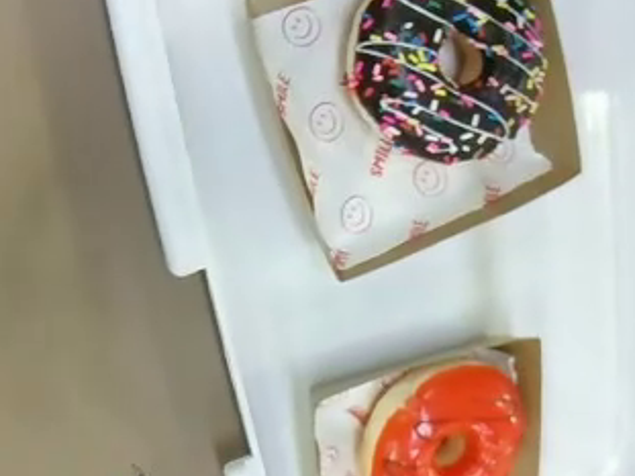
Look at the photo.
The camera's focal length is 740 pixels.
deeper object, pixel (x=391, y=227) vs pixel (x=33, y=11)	Pixel (x=391, y=227).
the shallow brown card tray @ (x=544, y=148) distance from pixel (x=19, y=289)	25.8cm.
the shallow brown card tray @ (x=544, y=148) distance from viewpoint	35.7cm.
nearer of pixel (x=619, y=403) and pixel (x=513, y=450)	Pixel (x=513, y=450).
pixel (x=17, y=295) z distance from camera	30.9cm.
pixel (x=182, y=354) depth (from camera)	34.3cm.
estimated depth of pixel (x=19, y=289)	30.9cm.
